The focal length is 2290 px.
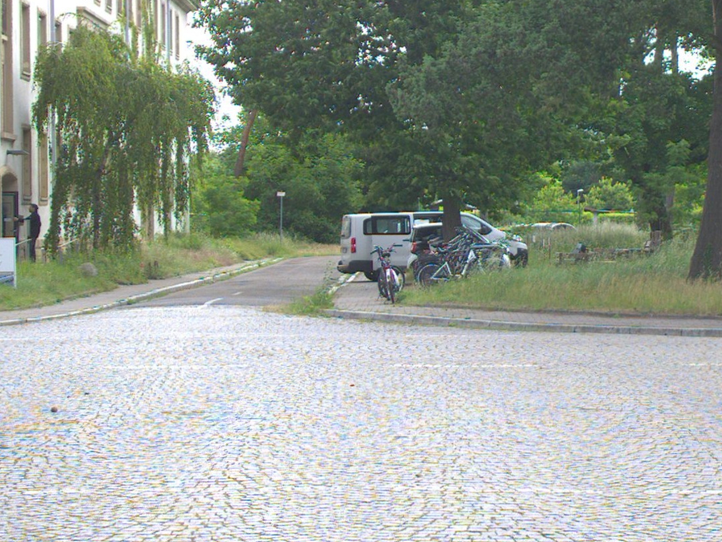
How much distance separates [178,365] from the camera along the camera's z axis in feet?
77.8

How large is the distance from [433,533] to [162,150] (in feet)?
175

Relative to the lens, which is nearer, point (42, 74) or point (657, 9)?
point (657, 9)

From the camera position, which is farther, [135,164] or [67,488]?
[135,164]

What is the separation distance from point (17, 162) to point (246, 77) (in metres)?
9.30

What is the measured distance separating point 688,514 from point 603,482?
4.50 ft

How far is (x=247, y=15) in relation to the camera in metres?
53.1

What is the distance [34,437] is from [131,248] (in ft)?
162

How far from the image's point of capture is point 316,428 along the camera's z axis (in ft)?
53.9

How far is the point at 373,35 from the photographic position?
51.3 metres

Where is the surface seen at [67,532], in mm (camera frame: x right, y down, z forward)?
(-1414, 1256, 11102)

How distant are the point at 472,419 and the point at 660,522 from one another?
5.73 metres

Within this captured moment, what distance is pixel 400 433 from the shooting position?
16006 mm

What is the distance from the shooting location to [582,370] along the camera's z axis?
2285cm

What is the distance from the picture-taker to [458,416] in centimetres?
1753

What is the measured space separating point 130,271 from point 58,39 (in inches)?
470

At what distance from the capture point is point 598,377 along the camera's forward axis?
21.9 m

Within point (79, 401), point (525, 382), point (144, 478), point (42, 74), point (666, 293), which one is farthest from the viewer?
point (42, 74)

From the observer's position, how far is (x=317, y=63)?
53.1m

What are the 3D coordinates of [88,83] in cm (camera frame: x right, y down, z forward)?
(-746, -510, 6292)

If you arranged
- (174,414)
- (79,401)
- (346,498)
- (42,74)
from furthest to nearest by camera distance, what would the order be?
(42,74)
(79,401)
(174,414)
(346,498)

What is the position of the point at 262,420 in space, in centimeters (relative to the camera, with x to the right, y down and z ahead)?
(-74, 111, 1718)

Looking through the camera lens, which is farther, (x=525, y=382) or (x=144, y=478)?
(x=525, y=382)
